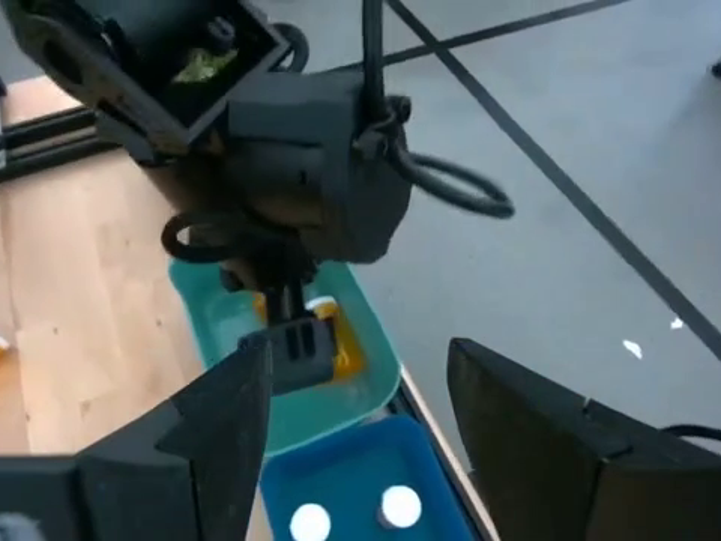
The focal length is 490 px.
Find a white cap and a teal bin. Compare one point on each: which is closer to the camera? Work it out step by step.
White cap: at (401, 508), depth ≈ 33.0 cm
Teal bin: at (314, 412), depth ≈ 42.5 cm
Depths: 33.0 < 42.5
Closer to the camera: white cap
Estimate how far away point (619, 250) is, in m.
1.533
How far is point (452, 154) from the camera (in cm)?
176.6
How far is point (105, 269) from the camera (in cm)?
51.0
